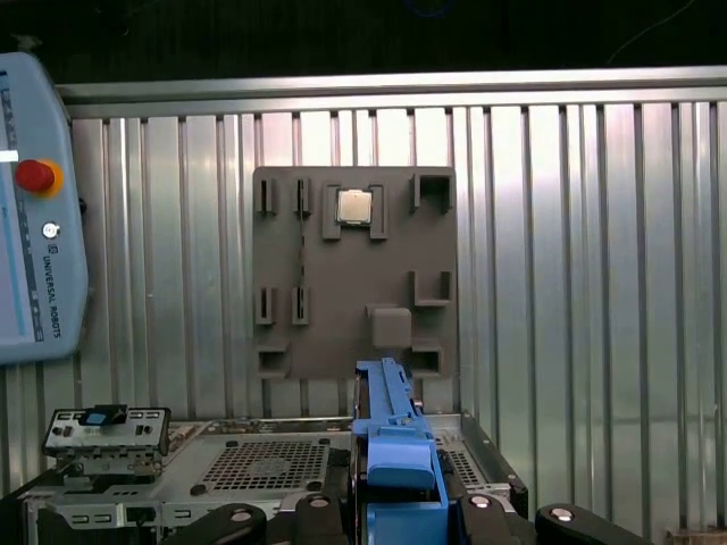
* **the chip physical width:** 1.3 inches
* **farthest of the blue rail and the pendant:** The pendant
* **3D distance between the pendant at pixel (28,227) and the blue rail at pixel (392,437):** 17.8 inches
